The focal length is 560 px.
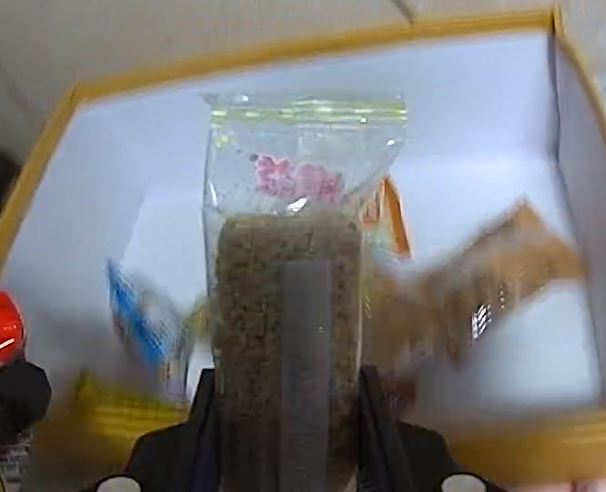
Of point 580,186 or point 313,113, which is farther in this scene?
point 580,186

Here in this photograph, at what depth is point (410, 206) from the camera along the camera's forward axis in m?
0.366

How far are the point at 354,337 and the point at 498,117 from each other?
283mm

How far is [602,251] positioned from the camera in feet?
0.837

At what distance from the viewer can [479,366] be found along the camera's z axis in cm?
29.0

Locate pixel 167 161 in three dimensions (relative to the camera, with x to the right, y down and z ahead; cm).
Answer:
(-10.2, -6.4, 41.0)

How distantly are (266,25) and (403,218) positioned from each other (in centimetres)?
17.9

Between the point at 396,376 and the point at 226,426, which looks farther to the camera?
the point at 396,376

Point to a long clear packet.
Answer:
(289,340)

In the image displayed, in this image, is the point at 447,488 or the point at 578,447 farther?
the point at 578,447

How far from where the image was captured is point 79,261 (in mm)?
358

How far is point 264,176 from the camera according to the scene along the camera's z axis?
115 millimetres

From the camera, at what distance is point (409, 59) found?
1.023 ft

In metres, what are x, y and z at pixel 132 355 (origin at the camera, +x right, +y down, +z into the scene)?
(-0.114, 0.073, 0.357)

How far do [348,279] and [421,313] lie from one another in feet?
0.650

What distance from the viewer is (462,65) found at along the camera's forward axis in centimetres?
30.9

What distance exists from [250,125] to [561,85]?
0.812ft

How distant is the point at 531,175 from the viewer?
0.353m
